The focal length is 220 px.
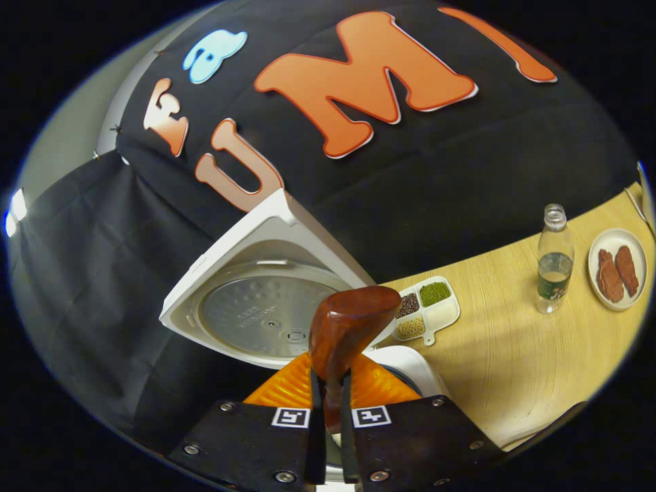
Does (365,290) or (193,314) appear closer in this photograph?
(365,290)

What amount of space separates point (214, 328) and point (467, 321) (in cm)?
44.0

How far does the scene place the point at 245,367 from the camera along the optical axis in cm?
83.1

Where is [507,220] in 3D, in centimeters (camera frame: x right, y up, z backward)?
(41.9, 7.1, -38.2)

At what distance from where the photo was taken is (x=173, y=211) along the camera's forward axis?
70.7cm

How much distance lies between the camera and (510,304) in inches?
11.84

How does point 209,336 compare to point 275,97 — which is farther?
point 275,97

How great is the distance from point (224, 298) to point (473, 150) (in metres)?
0.490

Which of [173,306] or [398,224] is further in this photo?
[398,224]

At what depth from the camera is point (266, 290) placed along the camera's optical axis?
0.605 ft

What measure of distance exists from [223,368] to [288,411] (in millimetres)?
974

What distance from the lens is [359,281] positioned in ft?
0.573

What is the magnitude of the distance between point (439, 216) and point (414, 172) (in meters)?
0.129

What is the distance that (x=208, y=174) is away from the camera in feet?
1.921

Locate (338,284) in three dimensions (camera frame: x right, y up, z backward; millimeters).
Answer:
(9, -37, -184)

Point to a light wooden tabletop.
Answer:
[503, 355]

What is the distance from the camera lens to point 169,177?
0.626 meters

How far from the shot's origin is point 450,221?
0.446m
